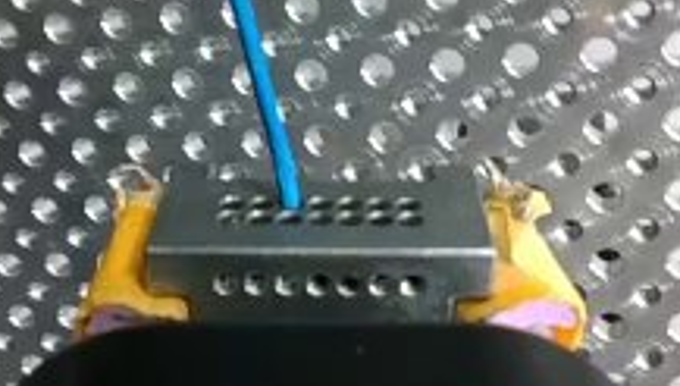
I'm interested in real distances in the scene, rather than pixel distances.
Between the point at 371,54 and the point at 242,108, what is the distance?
1.74 inches

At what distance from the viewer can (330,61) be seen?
0.888 ft

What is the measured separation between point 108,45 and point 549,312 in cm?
20.5

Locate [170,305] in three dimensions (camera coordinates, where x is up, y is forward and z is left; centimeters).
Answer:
(-1.4, 11.7, 2.1)

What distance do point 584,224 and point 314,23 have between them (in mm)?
96

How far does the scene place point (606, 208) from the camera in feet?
0.870

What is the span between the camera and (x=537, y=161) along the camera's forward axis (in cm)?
26.5

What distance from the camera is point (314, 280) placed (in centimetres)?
11.5

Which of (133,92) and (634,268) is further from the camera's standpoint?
(133,92)

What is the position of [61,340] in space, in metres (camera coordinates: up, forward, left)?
(-0.053, 0.335, 0.100)

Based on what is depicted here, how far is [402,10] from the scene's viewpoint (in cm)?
26.0

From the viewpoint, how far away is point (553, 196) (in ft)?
0.878

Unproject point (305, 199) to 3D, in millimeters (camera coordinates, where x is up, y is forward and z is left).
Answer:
(-1, 123, 5)

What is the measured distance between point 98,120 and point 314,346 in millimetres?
229

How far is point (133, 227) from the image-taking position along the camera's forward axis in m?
0.126

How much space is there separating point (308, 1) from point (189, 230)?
0.161 metres

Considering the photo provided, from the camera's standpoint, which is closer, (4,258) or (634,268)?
(634,268)

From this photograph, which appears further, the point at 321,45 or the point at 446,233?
the point at 321,45

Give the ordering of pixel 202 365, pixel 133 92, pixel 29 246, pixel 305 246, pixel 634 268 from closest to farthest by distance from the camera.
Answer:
pixel 202 365 → pixel 305 246 → pixel 634 268 → pixel 133 92 → pixel 29 246

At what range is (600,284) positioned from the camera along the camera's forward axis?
273 millimetres

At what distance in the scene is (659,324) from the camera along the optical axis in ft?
0.896

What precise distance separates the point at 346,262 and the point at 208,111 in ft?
0.594

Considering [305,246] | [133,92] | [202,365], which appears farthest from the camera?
[133,92]
